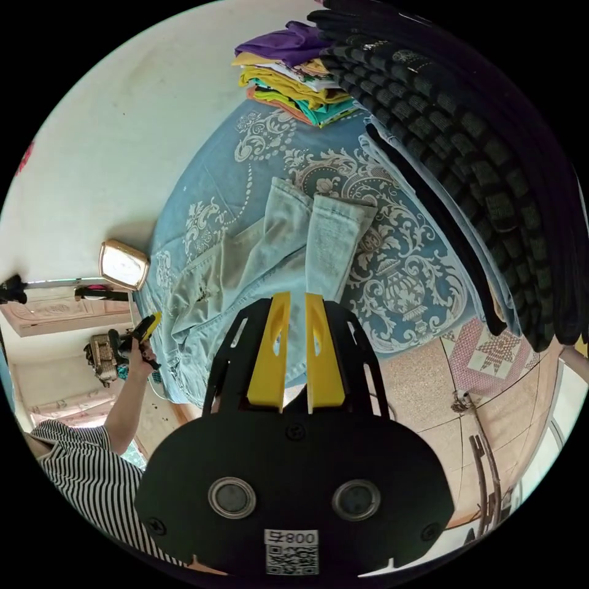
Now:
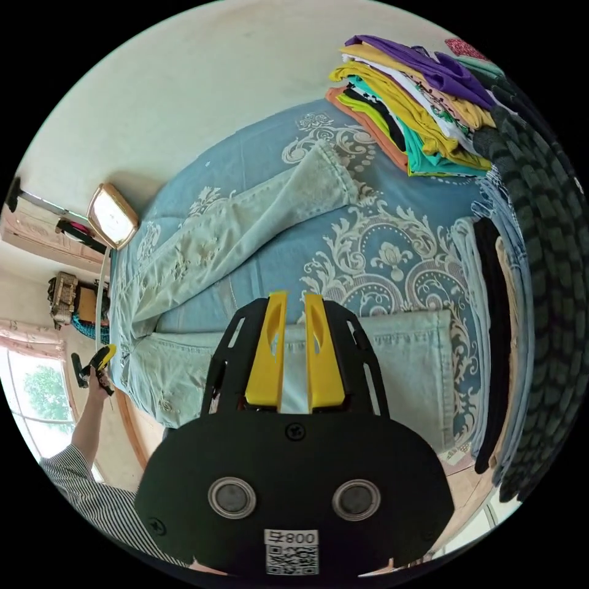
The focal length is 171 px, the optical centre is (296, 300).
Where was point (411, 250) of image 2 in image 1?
[338, 175]
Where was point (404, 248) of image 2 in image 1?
[332, 176]
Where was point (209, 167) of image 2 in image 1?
[187, 190]
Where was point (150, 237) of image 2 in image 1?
[163, 263]
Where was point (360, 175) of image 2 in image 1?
[290, 145]
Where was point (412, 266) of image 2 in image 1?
[343, 185]
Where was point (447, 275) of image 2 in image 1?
[372, 178]
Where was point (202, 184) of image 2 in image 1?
[187, 204]
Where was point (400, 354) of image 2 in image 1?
[357, 245]
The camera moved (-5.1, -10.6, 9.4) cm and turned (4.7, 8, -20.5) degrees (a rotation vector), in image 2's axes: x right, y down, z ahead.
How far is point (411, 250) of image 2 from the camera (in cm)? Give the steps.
In image 1: (338, 175)
Lens distortion: too large to triangulate
Depth ≈ 21.0 cm
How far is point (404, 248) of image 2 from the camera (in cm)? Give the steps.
In image 1: (332, 176)
Lens distortion: too large to triangulate
Depth ≈ 21.4 cm
